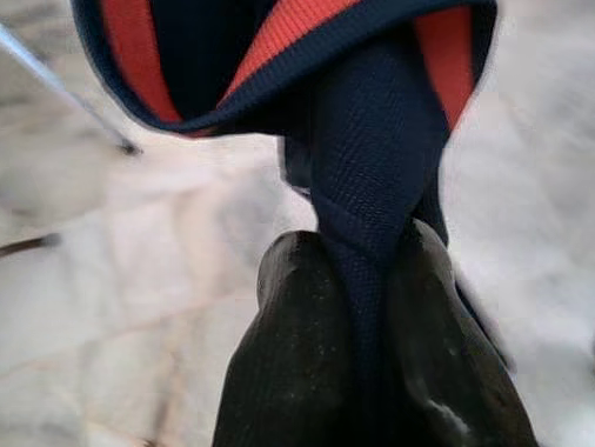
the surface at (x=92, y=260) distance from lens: 92.8 centimeters
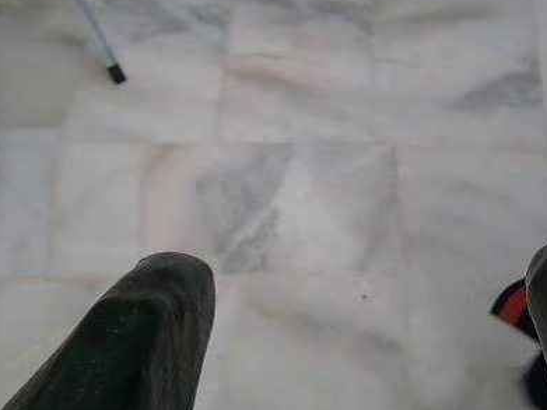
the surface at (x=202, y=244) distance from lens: 86.6 centimeters
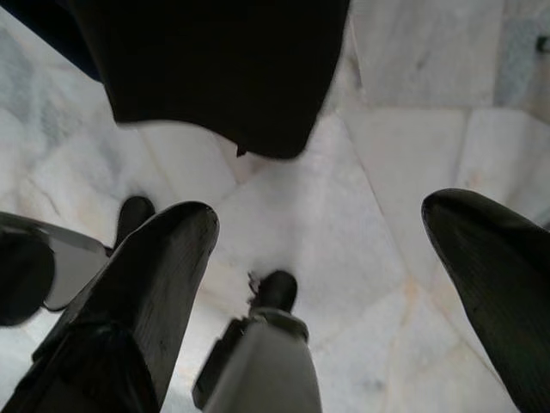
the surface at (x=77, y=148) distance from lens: 62.9 centimeters
